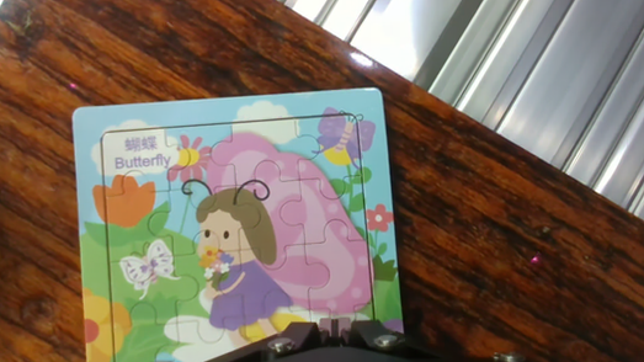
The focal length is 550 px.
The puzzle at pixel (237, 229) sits 27 centimetres from the camera.
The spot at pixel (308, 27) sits 28 centimetres from the camera.
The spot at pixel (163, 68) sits 28 centimetres from the camera.
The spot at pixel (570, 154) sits 28 centimetres from the camera.
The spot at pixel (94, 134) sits 27 centimetres from the camera.
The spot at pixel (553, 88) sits 28 centimetres from the camera.
